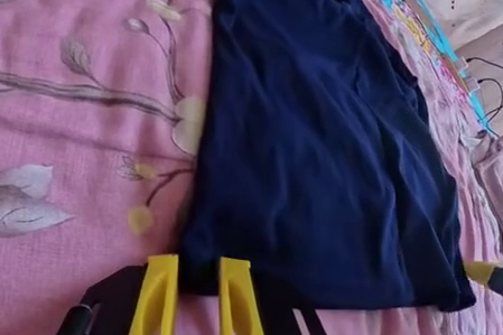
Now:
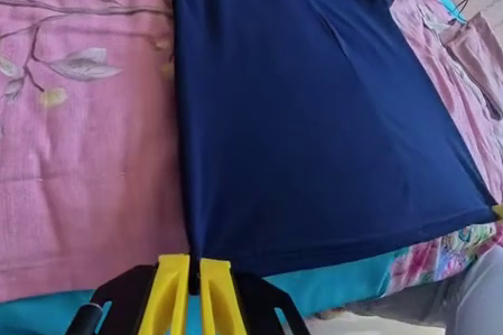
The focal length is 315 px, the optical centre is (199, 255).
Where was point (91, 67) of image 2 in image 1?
[19, 207]
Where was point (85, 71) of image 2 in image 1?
[8, 214]
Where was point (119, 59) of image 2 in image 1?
[69, 194]
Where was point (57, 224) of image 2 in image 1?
out of view
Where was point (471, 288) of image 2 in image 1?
out of view
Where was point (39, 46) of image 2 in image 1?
out of view
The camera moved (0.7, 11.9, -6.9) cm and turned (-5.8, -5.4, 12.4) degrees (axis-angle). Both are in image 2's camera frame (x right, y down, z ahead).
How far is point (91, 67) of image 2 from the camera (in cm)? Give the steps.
Same point in image 1: (19, 207)
Lens distortion: too large to triangulate
Estimated depth ≈ 19.7 cm
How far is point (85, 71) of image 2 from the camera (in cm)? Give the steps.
Same point in image 1: (8, 214)
Lens distortion: too large to triangulate
Estimated depth ≈ 19.5 cm
